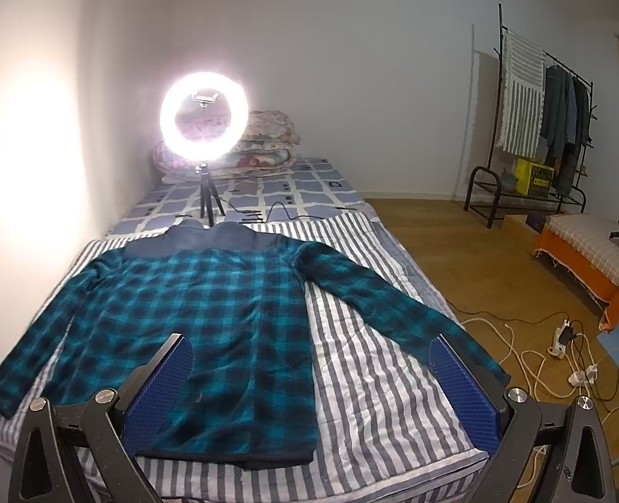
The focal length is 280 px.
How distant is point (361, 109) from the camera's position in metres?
1.695

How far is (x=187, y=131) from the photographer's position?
743mm

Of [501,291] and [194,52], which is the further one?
[194,52]

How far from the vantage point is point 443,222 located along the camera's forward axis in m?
1.677

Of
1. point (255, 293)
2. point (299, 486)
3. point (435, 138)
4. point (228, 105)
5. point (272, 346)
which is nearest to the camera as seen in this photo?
point (299, 486)

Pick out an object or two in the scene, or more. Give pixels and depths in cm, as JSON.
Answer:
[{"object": "striped sheet", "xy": [386, 389], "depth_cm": 38.3}]

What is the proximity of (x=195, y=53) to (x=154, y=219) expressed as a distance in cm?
121.0

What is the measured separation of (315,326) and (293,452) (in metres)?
0.248

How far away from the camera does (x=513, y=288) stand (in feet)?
3.610

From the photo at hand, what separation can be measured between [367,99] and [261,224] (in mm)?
1336

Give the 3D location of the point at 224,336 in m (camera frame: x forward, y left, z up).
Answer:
(0.475, 0.151, -0.151)

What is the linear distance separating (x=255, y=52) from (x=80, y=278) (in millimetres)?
1588

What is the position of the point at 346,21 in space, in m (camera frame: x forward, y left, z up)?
(1.364, -0.240, 1.481)

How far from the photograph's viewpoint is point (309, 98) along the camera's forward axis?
1.622 m

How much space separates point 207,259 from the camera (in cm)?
69.2

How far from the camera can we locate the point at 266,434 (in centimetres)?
31.9

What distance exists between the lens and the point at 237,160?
1.337 meters

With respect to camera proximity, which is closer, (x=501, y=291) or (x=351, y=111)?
(x=501, y=291)
